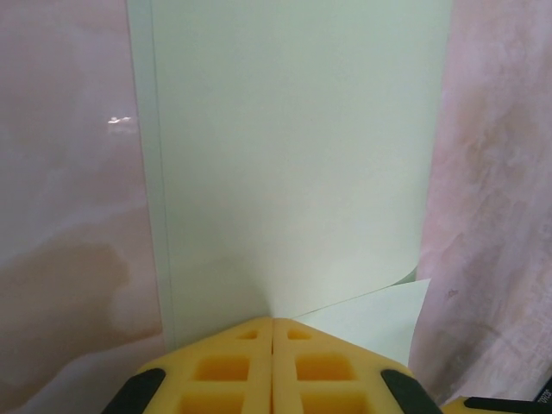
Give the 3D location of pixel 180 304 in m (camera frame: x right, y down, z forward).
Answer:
(-0.020, 0.021, 0.076)

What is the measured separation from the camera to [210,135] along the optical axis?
2.78 inches

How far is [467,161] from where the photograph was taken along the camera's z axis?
13.7 centimetres

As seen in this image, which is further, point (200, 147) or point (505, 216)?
point (505, 216)

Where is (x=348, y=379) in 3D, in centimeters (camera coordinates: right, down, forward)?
(1.5, 3.4, 6.7)

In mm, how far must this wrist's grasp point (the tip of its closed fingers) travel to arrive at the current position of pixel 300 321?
11

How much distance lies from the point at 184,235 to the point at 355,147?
0.177ft

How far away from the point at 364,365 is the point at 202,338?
3.9 centimetres

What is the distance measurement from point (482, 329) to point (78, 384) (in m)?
0.212

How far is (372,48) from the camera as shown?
3.57 inches

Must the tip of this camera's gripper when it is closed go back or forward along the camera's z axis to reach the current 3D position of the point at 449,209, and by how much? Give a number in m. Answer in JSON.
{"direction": "forward", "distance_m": 0.044}

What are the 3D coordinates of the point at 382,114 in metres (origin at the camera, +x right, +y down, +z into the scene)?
(0.033, -0.028, 0.100)

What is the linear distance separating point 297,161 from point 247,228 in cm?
2.1

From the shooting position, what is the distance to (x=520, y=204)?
0.184 metres

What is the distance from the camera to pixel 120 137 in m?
0.061

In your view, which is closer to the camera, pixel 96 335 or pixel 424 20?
pixel 96 335

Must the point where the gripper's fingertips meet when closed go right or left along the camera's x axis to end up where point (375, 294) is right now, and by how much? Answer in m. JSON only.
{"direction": "right", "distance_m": 0.037}

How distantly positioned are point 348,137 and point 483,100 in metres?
0.077

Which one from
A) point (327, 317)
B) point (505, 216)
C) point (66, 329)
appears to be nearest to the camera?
point (66, 329)

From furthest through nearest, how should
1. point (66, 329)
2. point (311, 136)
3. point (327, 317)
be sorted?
point (327, 317) → point (311, 136) → point (66, 329)

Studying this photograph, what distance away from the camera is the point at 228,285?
8.3 cm

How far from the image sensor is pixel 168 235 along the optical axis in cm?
7.1

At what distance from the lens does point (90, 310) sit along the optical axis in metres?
0.065

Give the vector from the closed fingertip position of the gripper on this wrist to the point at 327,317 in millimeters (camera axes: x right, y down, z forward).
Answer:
(17, 0, 14)

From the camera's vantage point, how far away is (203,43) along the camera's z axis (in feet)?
0.213

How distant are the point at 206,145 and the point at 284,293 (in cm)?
4.6

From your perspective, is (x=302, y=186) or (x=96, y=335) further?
(x=302, y=186)
